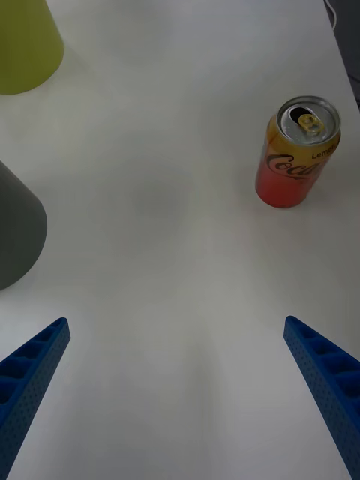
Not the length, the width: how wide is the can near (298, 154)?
2.5 inches
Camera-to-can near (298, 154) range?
10.2 inches
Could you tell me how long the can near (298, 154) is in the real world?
5.0 inches
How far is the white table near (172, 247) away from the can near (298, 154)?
7.0 inches
